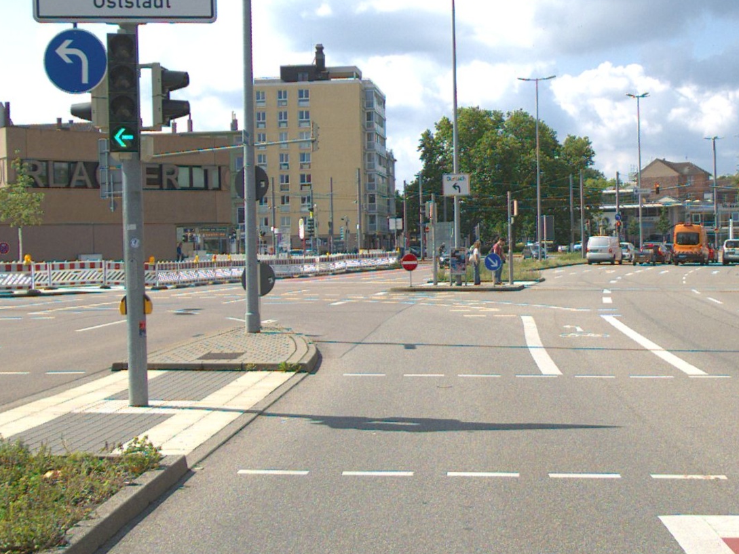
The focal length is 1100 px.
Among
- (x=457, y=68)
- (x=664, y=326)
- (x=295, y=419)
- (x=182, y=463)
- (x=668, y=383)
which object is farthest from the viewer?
(x=457, y=68)

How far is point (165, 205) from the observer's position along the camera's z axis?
202 feet

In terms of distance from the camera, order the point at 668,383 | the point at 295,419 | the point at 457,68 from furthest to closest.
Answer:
the point at 457,68
the point at 668,383
the point at 295,419

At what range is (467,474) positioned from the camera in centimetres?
754

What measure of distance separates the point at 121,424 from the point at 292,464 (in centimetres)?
292

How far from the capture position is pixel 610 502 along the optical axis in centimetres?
670

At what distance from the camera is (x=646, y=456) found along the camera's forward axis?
8.07 meters

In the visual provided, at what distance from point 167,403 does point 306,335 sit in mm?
7802

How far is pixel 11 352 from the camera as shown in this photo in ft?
55.8

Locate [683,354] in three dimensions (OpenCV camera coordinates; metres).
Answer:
(4.57, 1.09, 15.75)

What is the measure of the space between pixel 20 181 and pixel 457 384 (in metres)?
40.9

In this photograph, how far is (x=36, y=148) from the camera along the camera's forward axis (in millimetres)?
57248

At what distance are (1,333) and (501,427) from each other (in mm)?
13545

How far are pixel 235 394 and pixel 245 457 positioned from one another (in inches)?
133

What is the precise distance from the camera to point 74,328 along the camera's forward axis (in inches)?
848

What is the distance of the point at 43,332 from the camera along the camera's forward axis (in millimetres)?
20677

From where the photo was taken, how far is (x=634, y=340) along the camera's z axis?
60.2 ft

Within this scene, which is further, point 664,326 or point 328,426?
point 664,326

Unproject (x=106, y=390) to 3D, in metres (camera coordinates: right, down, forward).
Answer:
(-2.83, 1.17, 12.09)

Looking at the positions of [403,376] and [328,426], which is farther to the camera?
[403,376]

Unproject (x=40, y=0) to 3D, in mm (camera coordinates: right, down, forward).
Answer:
(-3104, -2496, 10526)

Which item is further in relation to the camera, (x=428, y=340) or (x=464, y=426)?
(x=428, y=340)

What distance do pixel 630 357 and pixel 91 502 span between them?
10634mm
